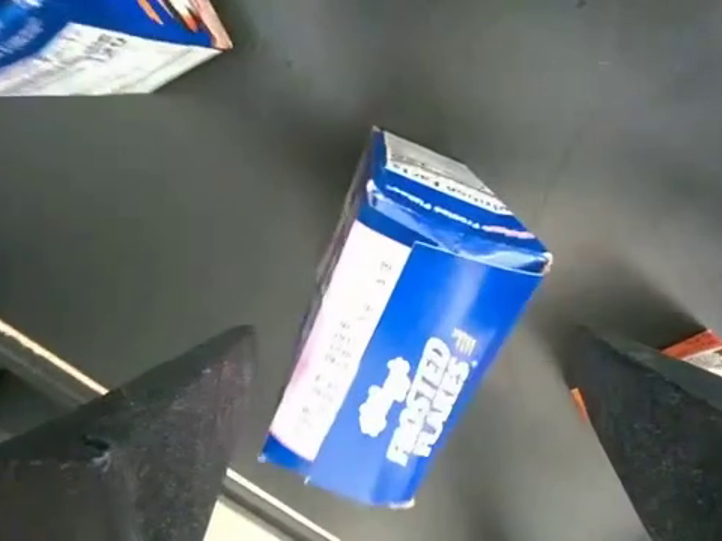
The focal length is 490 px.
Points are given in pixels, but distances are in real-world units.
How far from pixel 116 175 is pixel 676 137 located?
245mm

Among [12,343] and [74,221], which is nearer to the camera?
[74,221]

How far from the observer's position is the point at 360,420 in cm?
10.8

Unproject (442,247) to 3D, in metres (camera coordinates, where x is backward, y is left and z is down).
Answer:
(-0.094, -0.016, -0.005)

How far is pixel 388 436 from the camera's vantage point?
0.109 metres

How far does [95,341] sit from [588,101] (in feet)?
0.860

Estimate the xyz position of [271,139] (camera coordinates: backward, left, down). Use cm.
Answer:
(-21.3, 3.9, -5.7)

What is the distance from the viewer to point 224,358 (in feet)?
0.290

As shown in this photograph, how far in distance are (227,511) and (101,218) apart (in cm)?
18.1

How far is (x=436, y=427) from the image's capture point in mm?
110

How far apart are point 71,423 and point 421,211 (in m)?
0.068

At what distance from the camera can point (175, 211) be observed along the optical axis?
0.228 m

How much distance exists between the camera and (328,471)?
4.41 inches

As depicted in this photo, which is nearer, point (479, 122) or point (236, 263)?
point (479, 122)

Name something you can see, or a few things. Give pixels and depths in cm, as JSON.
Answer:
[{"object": "blue cereal box", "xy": [412, 346], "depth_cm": 10.1}]

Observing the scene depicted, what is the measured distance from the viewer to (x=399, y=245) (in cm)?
9.4

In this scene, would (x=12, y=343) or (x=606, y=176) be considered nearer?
(x=606, y=176)

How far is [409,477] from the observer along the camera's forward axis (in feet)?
0.374
